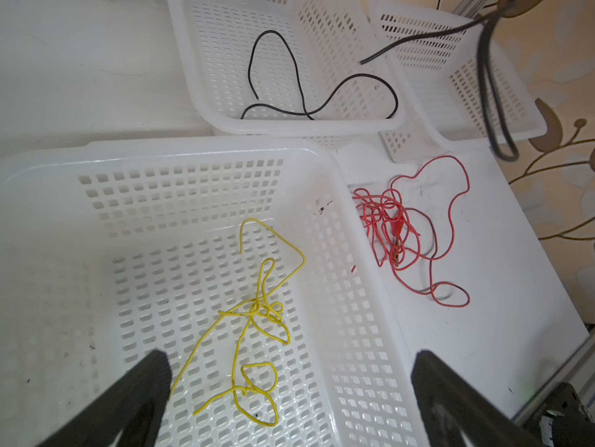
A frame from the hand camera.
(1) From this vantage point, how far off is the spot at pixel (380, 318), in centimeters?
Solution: 21.7 cm.
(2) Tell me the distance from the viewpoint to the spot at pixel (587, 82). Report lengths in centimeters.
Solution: 49.6 cm or so.
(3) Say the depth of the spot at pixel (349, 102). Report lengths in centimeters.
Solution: Maybe 38.3 cm.
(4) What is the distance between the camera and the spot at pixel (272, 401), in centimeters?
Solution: 24.2 cm or so.
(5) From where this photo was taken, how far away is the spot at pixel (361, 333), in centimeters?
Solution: Maybe 23.6 cm.
